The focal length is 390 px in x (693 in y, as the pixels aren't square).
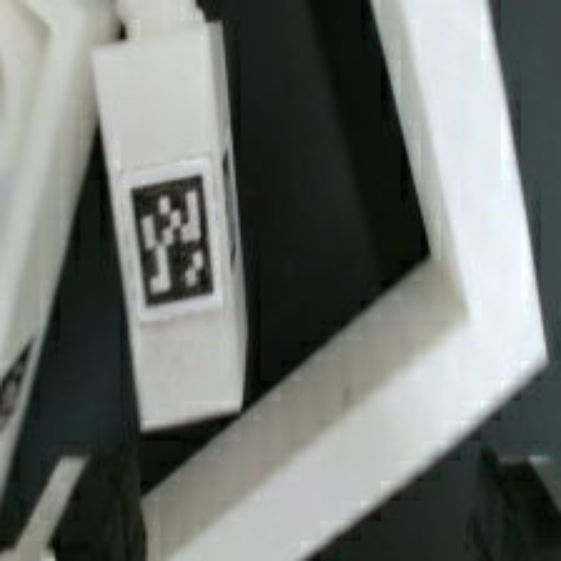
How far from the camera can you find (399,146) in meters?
0.135

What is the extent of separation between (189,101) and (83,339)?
0.242 ft

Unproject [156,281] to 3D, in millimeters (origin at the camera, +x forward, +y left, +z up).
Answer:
(111, 36, -1)

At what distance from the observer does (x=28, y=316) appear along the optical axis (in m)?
0.130

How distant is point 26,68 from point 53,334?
0.062 meters

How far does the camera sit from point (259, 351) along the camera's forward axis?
14.8 cm

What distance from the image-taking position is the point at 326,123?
0.133 m

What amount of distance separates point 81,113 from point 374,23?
91 mm

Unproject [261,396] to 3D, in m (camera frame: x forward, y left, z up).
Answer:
(0.151, 0.009, -0.026)

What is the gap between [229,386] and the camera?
118 millimetres

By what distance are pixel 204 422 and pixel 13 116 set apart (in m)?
0.083

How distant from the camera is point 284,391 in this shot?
0.144 meters

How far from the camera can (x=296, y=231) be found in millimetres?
139

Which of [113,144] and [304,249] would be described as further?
[304,249]

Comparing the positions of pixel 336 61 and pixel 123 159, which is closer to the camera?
pixel 123 159

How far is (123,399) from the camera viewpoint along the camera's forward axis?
0.490 ft

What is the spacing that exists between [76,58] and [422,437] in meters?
0.115

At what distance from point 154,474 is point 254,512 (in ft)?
0.168

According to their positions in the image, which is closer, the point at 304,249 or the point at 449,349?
the point at 449,349

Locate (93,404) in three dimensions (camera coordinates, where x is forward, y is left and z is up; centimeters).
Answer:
(14.9, 7.2, -2.7)

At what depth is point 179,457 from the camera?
0.155 metres
